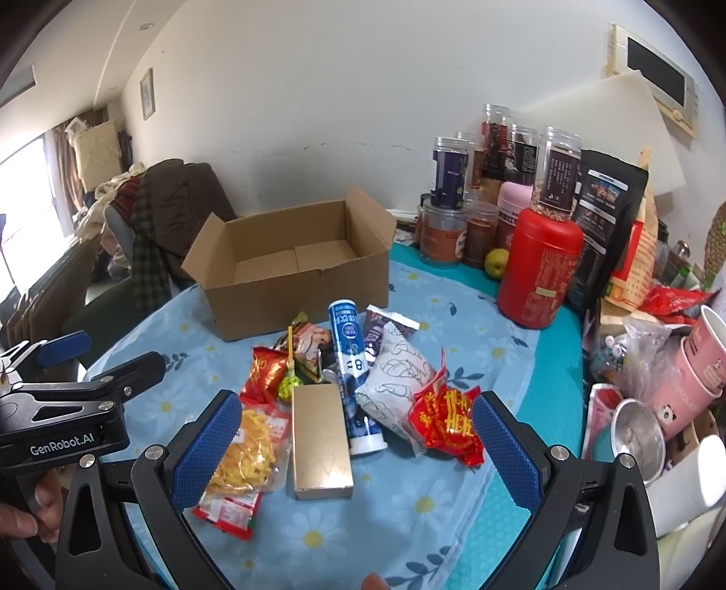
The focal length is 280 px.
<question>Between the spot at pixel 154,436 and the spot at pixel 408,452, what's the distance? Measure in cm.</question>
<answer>~26.9 centimetres</answer>
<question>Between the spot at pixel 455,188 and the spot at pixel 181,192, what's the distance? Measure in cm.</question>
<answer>~85.6 centimetres</answer>
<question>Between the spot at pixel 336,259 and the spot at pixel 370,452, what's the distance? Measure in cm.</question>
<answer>~34.8 centimetres</answer>
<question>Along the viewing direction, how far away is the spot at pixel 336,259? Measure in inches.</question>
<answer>19.4 inches, roughly.</answer>
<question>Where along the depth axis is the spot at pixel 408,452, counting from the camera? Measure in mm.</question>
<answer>The spot at pixel 408,452 sits about 226 millimetres away.</answer>
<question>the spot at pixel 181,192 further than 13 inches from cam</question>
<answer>yes</answer>
